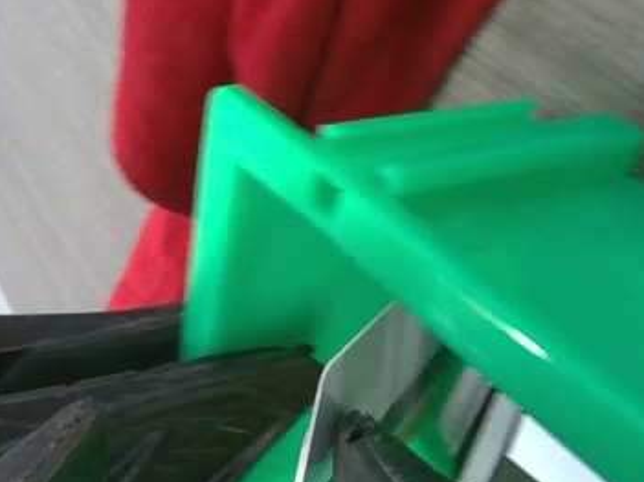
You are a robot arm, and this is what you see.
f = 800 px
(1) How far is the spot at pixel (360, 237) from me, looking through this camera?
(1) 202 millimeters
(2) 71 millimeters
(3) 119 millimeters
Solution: 3
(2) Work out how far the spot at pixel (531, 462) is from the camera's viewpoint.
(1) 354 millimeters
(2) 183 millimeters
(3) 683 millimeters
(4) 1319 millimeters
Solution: 2
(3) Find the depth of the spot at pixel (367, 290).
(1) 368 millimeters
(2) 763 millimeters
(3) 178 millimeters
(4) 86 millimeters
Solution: 3
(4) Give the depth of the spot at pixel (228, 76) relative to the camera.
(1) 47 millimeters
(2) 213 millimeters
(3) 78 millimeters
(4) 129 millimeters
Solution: 2
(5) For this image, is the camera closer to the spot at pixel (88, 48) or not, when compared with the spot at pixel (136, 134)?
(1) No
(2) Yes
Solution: 1
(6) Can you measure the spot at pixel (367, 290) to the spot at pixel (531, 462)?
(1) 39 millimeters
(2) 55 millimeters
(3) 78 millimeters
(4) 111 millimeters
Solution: 2
